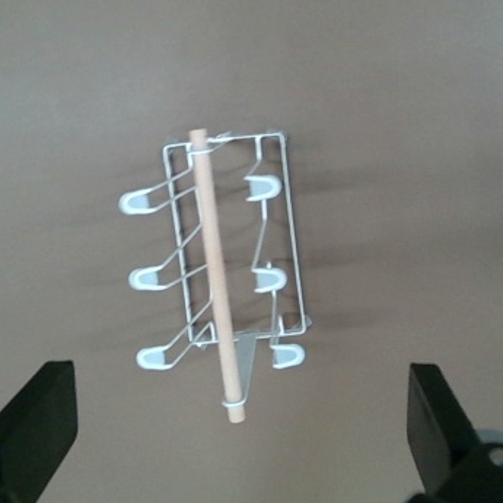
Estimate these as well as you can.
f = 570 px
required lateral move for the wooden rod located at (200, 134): Left.
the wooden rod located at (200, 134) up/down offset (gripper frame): Up: 0.076 m.
